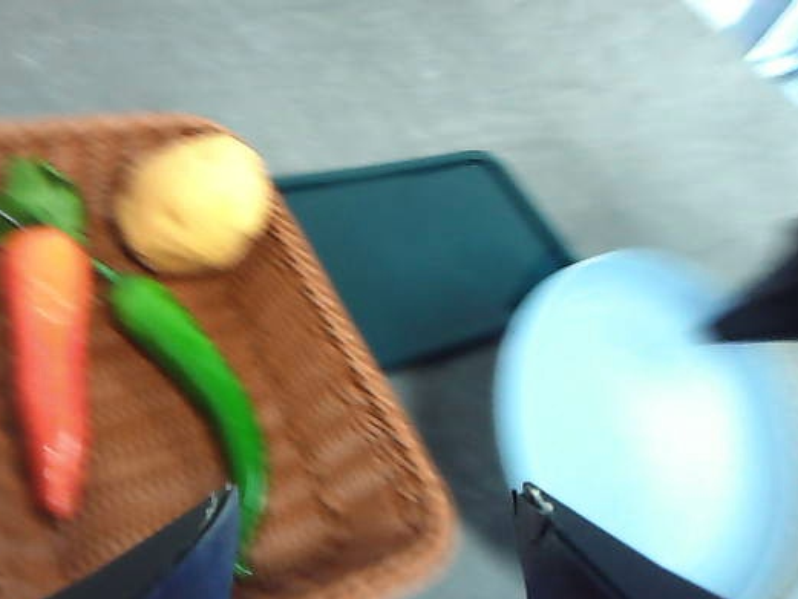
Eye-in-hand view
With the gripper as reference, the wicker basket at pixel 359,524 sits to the left.
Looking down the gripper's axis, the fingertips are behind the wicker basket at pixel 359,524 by 8.0 in.
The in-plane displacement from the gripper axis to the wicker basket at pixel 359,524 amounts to 0.4 in to the left and 5.1 in down.
